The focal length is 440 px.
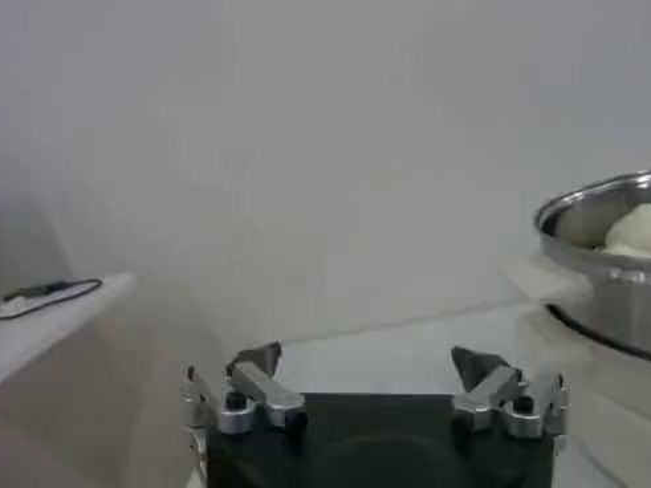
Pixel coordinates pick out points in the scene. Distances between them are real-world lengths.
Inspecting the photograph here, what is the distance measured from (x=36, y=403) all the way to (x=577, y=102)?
1.143m

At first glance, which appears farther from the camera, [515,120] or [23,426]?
[23,426]

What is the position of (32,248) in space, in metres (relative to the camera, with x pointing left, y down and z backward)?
(0.535, 0.008, -0.821)

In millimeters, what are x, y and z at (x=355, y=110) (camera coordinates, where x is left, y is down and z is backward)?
(-47, -202, -660)

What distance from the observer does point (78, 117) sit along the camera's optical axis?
738 millimetres

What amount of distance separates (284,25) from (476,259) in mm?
463

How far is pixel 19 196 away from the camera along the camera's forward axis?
795 millimetres

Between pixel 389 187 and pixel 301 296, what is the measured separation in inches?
9.54

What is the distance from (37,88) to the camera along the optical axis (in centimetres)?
73.6

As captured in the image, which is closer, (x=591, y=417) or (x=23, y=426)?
(x=591, y=417)

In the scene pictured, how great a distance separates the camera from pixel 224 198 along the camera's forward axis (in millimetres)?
736

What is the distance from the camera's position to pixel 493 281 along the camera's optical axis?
70.2cm

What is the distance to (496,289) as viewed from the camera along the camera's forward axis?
27.79 inches

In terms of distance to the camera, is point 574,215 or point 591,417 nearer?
point 591,417

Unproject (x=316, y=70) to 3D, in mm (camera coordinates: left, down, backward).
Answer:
(13, -258, -653)

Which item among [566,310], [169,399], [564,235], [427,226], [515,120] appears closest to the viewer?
[566,310]

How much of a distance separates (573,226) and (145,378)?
0.799 metres

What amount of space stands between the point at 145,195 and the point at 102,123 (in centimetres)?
13.2

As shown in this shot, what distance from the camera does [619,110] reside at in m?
0.594

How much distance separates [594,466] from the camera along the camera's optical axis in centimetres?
38.4

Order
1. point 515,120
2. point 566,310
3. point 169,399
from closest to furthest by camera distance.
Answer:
point 566,310, point 515,120, point 169,399

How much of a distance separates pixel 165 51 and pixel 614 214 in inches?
25.94

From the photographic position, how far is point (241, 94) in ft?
2.237
